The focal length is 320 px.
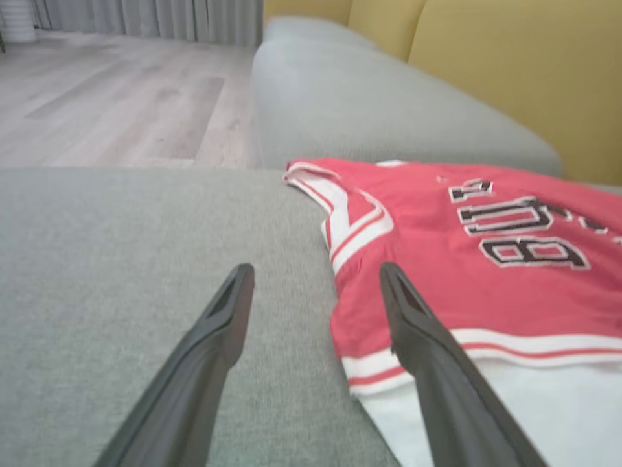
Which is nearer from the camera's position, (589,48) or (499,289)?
(499,289)

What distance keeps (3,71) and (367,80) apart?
2134mm

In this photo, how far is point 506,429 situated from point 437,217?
20.5 cm

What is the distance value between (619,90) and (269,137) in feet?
2.26

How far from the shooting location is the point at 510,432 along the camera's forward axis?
0.05 meters

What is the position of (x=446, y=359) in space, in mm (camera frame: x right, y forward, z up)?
(30, 69, -28)

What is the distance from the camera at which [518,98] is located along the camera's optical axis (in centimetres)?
80.1

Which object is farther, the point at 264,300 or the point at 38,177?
the point at 38,177

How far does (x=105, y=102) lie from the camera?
146.9 centimetres

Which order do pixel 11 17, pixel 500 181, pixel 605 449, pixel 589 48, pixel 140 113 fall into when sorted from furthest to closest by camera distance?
1. pixel 11 17
2. pixel 140 113
3. pixel 589 48
4. pixel 500 181
5. pixel 605 449

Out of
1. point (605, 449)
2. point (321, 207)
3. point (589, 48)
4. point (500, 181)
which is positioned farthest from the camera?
point (589, 48)

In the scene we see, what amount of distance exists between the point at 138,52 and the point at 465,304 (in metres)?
2.97

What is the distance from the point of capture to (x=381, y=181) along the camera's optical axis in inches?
11.62

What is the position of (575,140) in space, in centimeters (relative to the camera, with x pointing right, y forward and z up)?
(55.3, 64.6, 19.6)

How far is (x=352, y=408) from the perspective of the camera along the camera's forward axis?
13.4cm

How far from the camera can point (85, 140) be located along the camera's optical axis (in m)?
1.14

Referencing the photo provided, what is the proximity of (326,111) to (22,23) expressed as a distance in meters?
2.90

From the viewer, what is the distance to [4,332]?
14.9 centimetres

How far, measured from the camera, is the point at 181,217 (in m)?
0.24

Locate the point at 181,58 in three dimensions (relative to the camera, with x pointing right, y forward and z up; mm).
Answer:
(-953, 2378, 1296)

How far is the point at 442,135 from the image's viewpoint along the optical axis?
0.56m

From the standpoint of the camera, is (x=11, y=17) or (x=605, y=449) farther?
(x=11, y=17)

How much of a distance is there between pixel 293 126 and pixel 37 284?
48.8 centimetres
